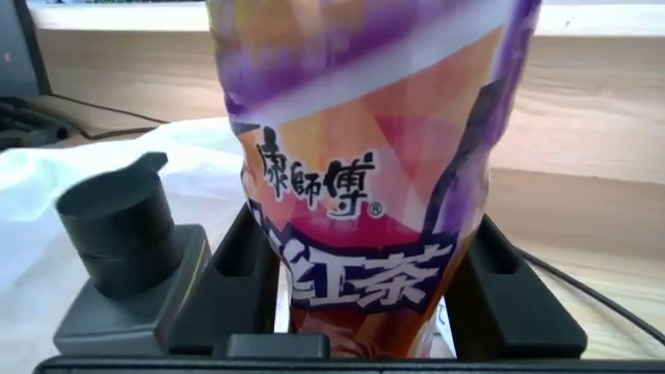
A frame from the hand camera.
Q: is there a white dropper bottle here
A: no
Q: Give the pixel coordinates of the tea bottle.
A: column 363, row 208
